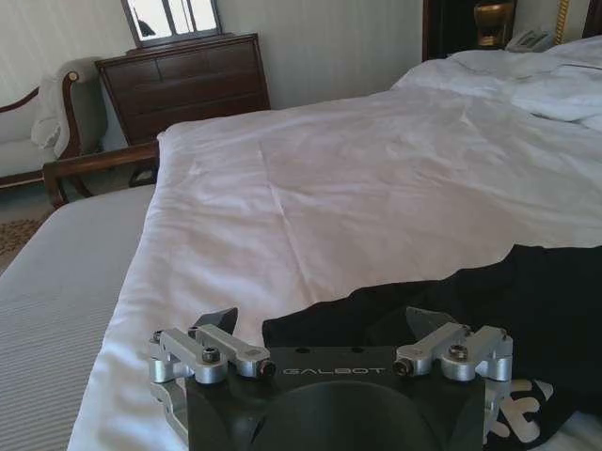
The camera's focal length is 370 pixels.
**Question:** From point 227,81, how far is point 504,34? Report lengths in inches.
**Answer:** Around 75.2 in, point to point.

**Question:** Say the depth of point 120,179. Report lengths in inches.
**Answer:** I'd estimate 117.2 in.

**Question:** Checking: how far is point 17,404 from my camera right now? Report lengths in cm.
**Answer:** Approximately 63.3 cm.

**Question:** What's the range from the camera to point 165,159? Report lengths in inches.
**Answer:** The camera is 48.2 in from point 165,159.

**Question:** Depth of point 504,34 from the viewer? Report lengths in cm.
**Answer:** Close to 228.5 cm.

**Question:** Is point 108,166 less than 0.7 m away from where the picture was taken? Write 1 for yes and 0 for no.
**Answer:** 0

